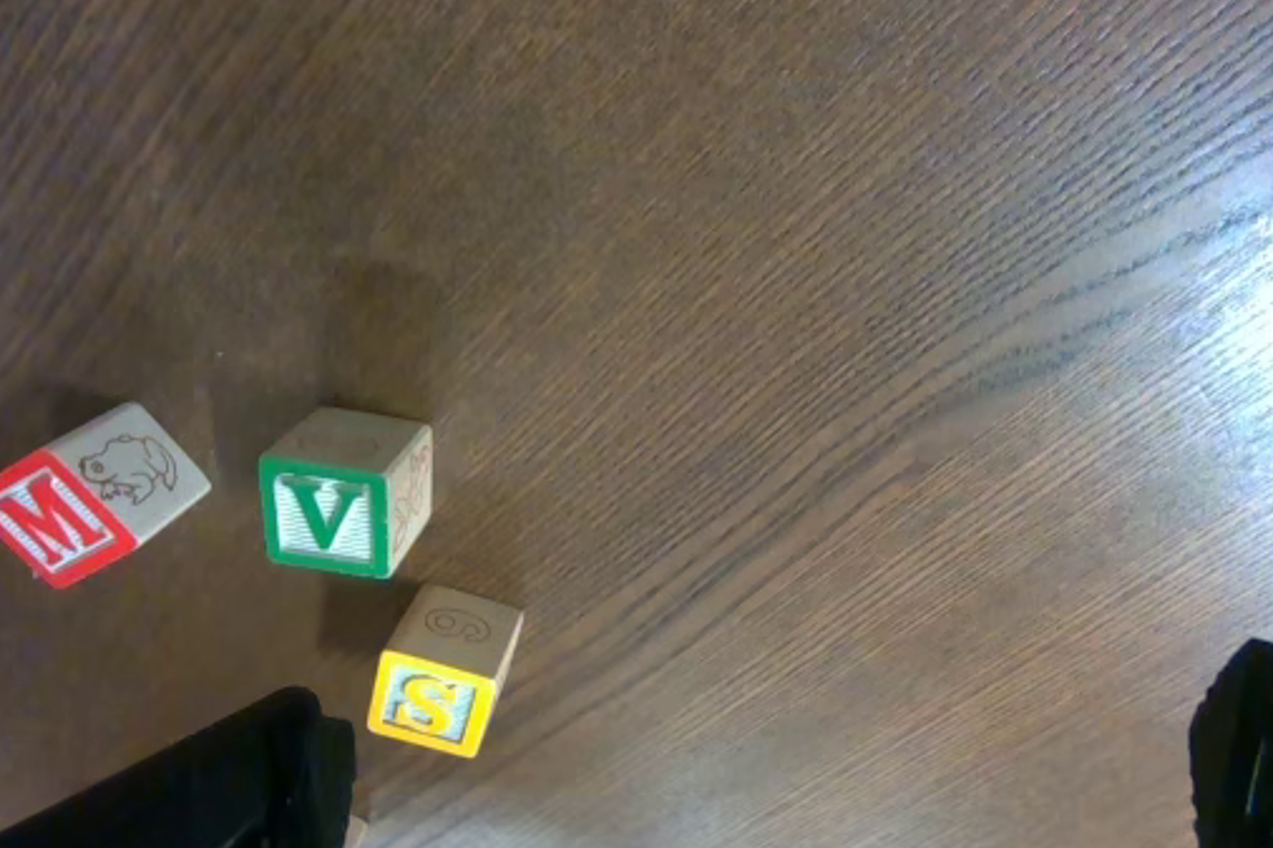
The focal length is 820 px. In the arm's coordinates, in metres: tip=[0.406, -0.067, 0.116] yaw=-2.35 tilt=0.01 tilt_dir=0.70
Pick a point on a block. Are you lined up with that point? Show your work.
Block: pixel (74, 507)
Where the gripper would land: (738, 377)
Offset right in the picture ~ -0.158 m
Offset up in the picture ~ -0.024 m
Picture right, in the arm's axes = (cos(yaw), sin(yaw)) = (cos(-2.35), sin(-2.35)) = (-0.703, -0.711)
Picture up, in the arm's axes = (-sin(yaw), cos(yaw)) = (0.711, -0.703)
Move = offset right * picture right + offset up * picture up = -0.158 * (-0.703, -0.711) + (-0.024) * (0.711, -0.703) = (0.094, 0.129) m
Target = tip + move = (0.406, -0.067) + (0.094, 0.129) = (0.500, 0.062) m
Length of the move = sqrt(0.094**2 + 0.129**2) = 0.160 m
Lined up (within 0.02 m)? 0.160 >= 0.02, so no
